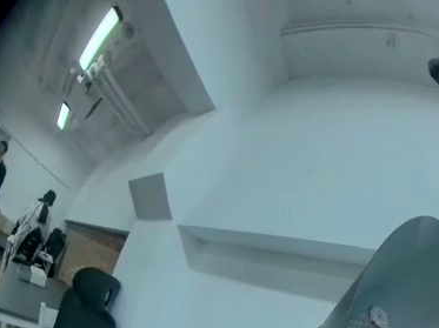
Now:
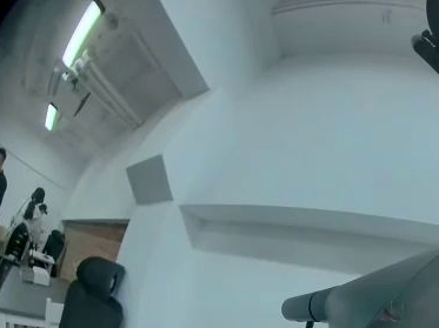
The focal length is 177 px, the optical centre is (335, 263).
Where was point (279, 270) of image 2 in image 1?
[274, 299]
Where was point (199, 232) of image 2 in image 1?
[196, 252]
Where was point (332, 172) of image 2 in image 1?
[332, 202]
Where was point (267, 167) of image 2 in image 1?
[267, 193]
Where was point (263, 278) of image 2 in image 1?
[257, 305]
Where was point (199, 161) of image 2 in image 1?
[200, 181]
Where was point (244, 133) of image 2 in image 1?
[246, 155]
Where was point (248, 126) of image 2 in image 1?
[251, 148]
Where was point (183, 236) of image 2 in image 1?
[179, 256]
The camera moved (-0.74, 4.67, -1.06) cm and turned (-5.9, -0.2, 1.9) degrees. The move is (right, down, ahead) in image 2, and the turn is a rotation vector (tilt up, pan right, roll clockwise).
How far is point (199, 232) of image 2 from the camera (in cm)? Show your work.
Match in image 1: (196, 252)
Lens distortion: too large to triangulate
Estimated depth ≈ 71.5 cm
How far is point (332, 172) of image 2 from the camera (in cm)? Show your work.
Match in image 1: (332, 202)
Lens distortion: too large to triangulate
Estimated depth ≈ 55.4 cm
